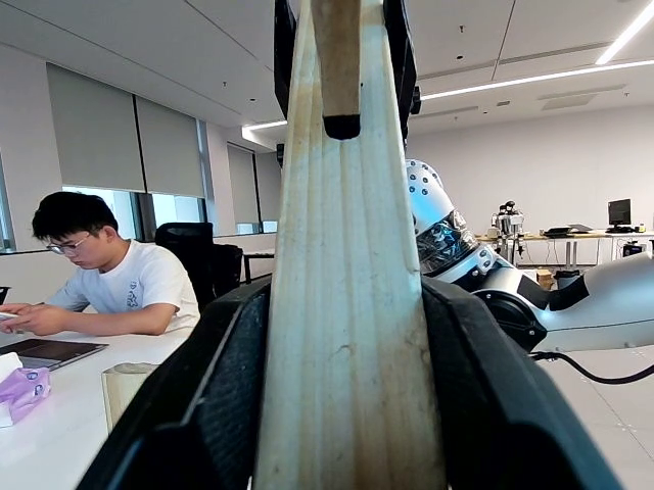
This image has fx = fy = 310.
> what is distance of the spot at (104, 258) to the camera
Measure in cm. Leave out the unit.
111.9
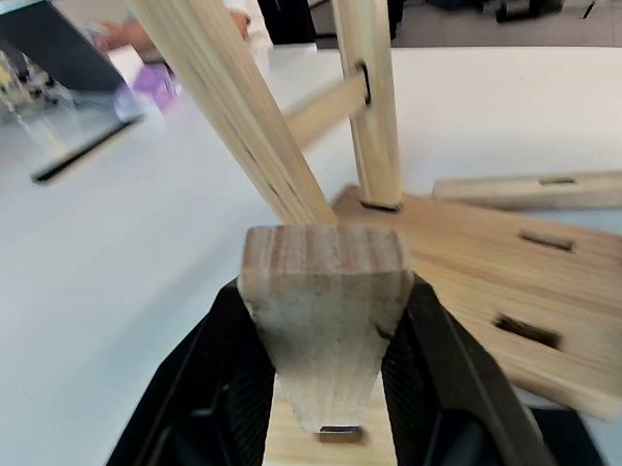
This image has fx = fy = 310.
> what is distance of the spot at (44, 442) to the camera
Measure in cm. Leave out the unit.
21.8
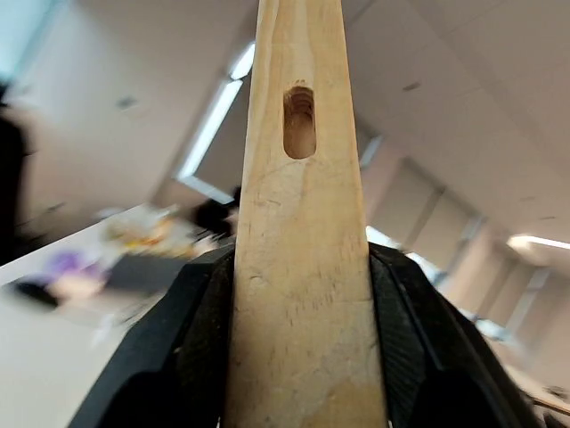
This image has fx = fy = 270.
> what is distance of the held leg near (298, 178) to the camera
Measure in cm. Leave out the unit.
8.8
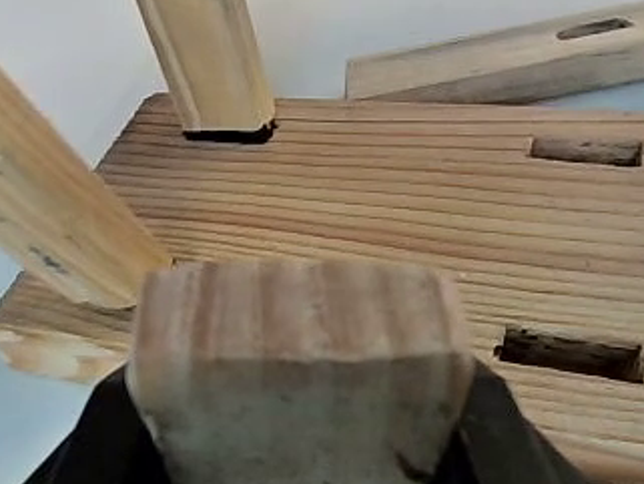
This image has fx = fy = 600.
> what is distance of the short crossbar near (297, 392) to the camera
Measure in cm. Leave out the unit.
5.9
